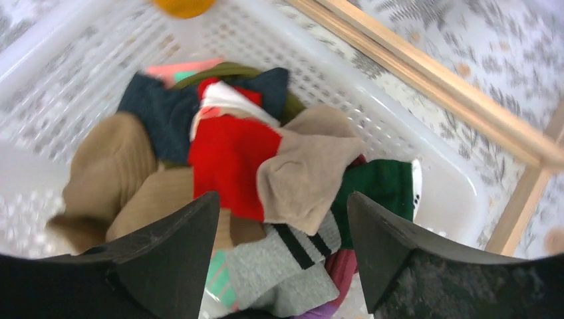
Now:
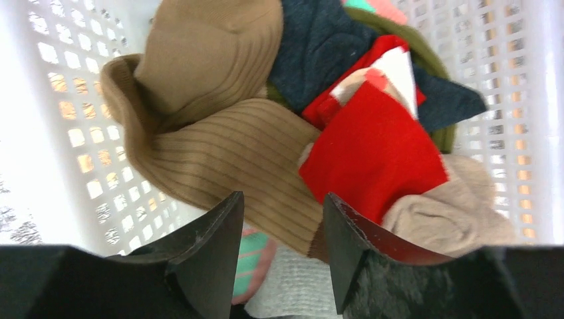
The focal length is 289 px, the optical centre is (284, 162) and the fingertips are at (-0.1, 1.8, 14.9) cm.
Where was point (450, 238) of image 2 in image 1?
[297, 173]
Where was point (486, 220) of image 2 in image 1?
[307, 145]
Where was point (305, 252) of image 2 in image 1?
[231, 244]
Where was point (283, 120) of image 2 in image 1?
[168, 178]
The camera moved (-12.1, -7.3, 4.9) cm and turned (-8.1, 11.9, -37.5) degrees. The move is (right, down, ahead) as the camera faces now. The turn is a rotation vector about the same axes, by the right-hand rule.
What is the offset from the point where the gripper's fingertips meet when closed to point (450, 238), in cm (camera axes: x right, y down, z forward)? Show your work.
Same point in image 1: (297, 173)
Lens distortion: small
Corrected for the turn = (297, 173) rotated by (8.1, -11.9, 37.5) degrees = (244, 121)
Disparity in x = 244 - 450 = -206 px
Pixels from centre = 244 - 284 = -40 px
Depth = (focal length * move right - pixels from centre * move ahead) / disparity = (289 * (-12.1) - (-40) * 4.9) / (-206) = (-3496.9 - (-196)) / (-206) = -3300.9 / (-206) = 16.0 cm
Right of the camera = (x - centre x) * depth / focal length = (450 - 284) * 16.0 / 289 = 9.2 cm
Down from the camera = (y - centre y) * depth / focal length = (238 - 162) * 16.0 / 289 = 4.2 cm
Offset = (right, down, depth) - fingertips = (9.2, 4.2, 16.0) - (-0.1, 1.8, 14.9) = (9.3, 2.4, 1.1) cm
Between the fingers? no
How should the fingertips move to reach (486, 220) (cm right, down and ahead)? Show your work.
Same point in image 1: (307, 145)
Lens distortion: small
Corrected for the turn = (307, 145) rotated by (8.1, -11.9, 37.5) degrees = (270, 105)
Disparity in x = 270 - 486 = -216 px
Pixels from centre = 270 - 284 = -14 px
Depth = (focal length * move right - pixels from centre * move ahead) / disparity = (289 * (-12.1) - (-14) * 4.9) / (-216) = (-3496.9 - (-68.6)) / (-216) = -3428.3 / (-216) = 15.9 cm
Right of the camera ~ 11.3 cm
Down from the camera ~ 3.2 cm
Offset = (right, down, depth) - fingertips = (11.3, 3.2, 15.9) - (-0.1, 1.8, 14.9) = (11.4, 1.4, 1.0) cm
Between the fingers? no
